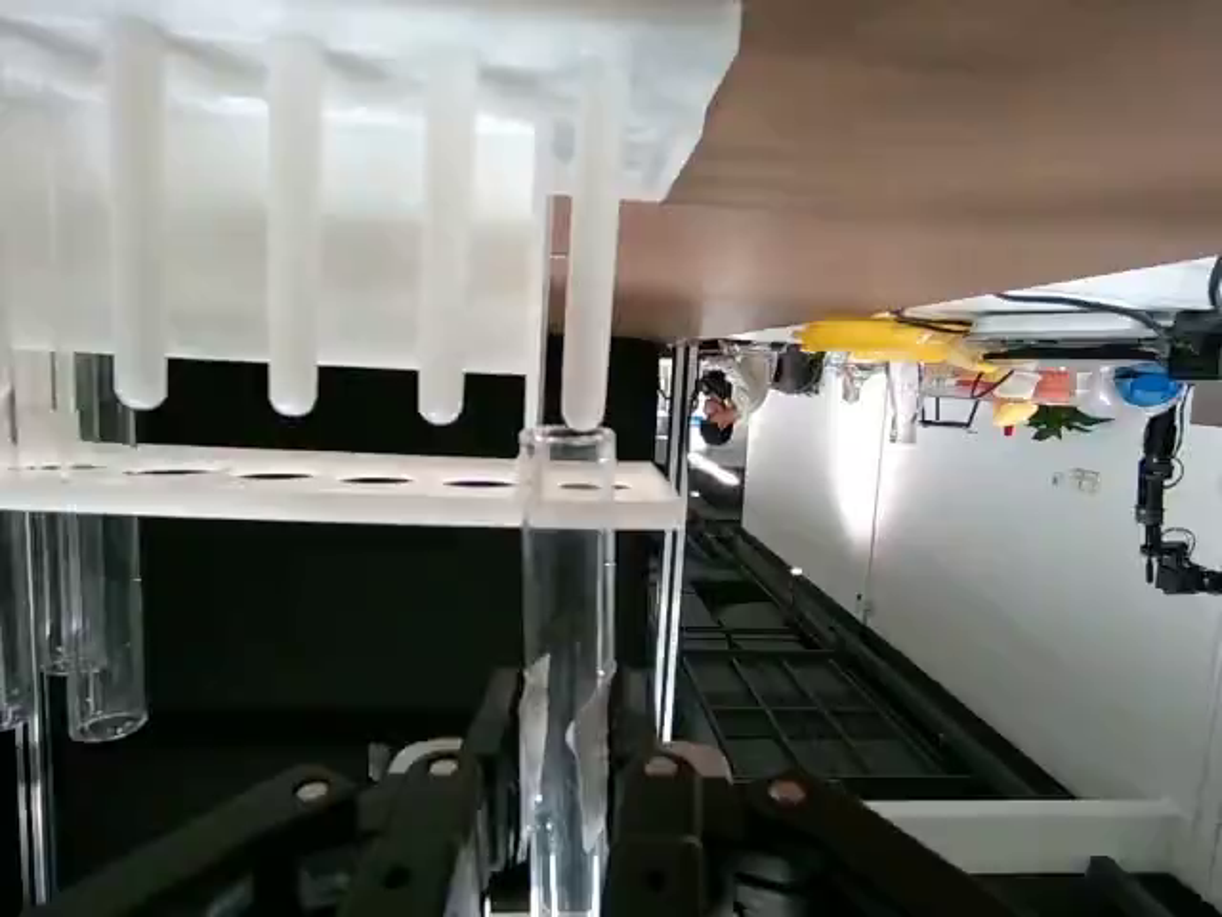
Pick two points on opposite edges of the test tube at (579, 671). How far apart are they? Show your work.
True span ≈ 1.6 cm
Opposite edges: (526, 671), (613, 671)
Span in pixels = 613 − 526 = 87 px
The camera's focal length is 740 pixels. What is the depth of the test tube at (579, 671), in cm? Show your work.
Distance from the camera = focal length × true span / span in pixels = 740 × 1.6 / 87 = 13.6 cm
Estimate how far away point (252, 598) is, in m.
1.36
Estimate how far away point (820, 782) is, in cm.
10.3
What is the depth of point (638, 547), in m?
1.42
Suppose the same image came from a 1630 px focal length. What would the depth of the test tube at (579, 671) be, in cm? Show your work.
Distance from the camera = focal length × true span / span in pixels = 1630 × 1.6 / 87 = 30.0 cm
